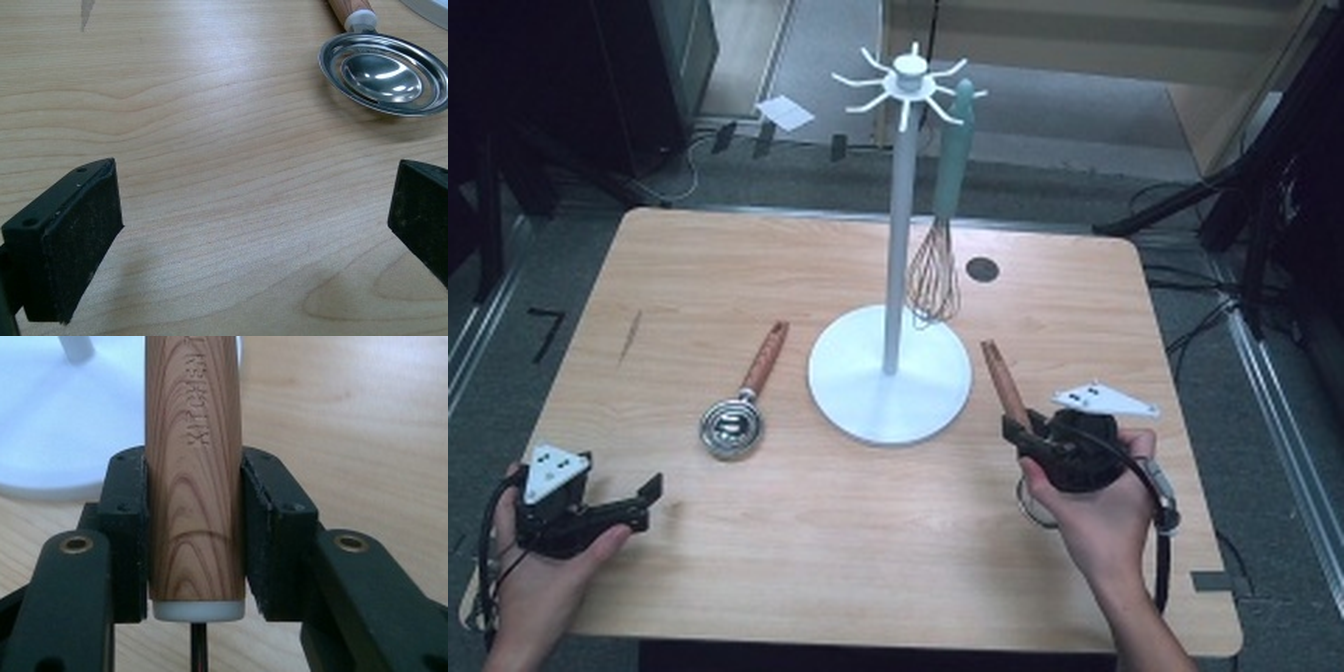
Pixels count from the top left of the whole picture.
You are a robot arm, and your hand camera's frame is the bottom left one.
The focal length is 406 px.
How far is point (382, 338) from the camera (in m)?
0.261
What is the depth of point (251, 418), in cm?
23.7
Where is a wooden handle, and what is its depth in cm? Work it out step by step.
Position in the image: (192, 433)
Edges: (145, 435), (240, 432)
Size in the image = √((240 - 145)² + (435 - 432)²) = 95 px
Physical size ≈ 2.3 cm
Depth = focal length × physical size / size in the image = 406 × 2.3 / 95 = 9.8 cm
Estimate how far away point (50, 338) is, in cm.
28.2
